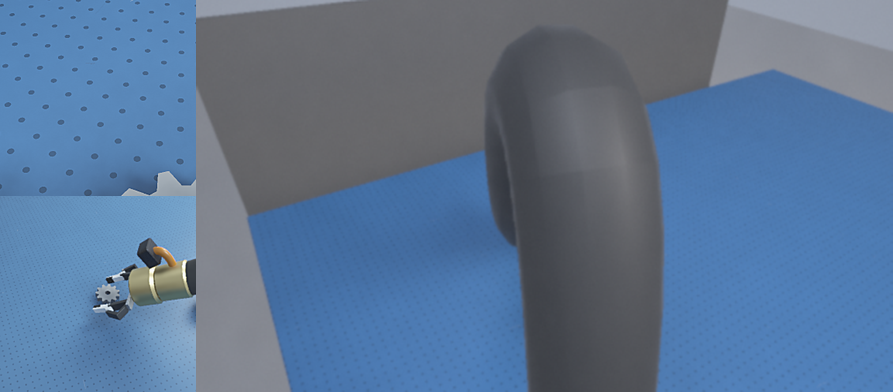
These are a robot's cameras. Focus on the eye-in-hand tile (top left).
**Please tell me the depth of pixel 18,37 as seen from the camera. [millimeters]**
235 mm

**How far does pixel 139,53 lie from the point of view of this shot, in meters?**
0.221 m

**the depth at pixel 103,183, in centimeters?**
16.8 cm

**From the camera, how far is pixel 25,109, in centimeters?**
19.8 cm

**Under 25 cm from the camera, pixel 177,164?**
Yep

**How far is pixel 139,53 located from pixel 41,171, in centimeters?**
8.1 cm

